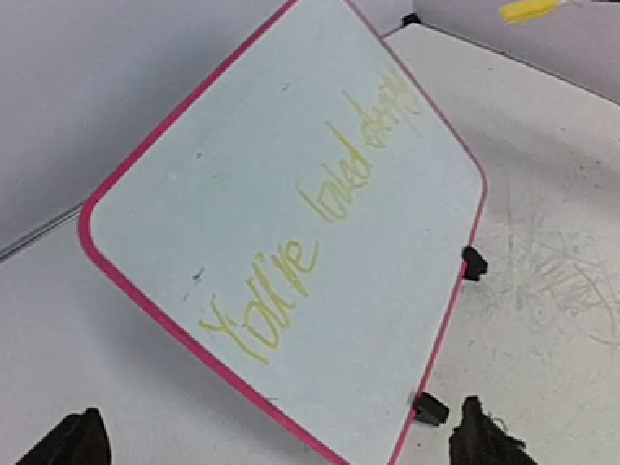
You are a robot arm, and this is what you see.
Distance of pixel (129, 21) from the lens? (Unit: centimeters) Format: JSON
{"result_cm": 60.8}

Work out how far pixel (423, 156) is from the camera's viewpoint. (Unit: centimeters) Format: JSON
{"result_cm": 49.6}

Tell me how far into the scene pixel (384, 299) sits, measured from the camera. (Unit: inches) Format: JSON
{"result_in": 16.4}

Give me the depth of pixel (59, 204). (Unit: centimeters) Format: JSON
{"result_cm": 68.2}

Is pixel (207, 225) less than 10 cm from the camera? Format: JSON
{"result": false}

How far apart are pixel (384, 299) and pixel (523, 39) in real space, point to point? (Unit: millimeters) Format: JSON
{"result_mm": 571}

